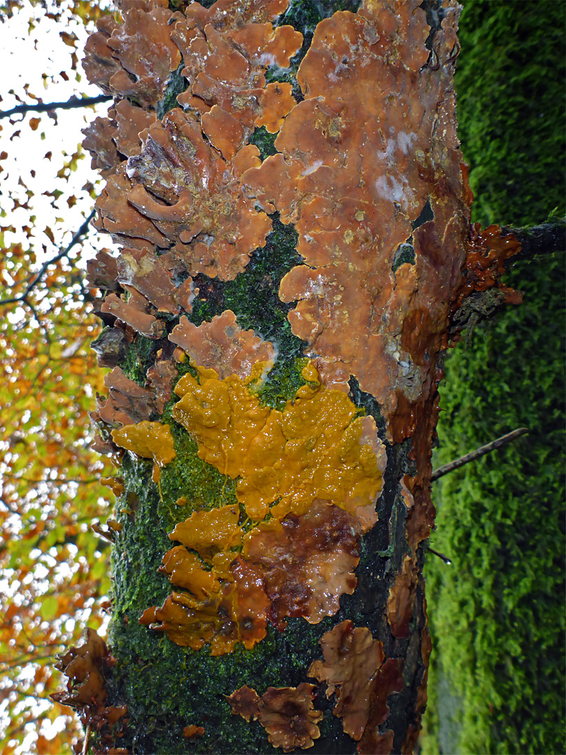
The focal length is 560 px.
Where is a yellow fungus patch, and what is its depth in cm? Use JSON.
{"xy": [301, 500], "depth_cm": 18.4}
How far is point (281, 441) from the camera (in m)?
0.187
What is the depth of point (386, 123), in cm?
19.6
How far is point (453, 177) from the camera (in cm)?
21.7
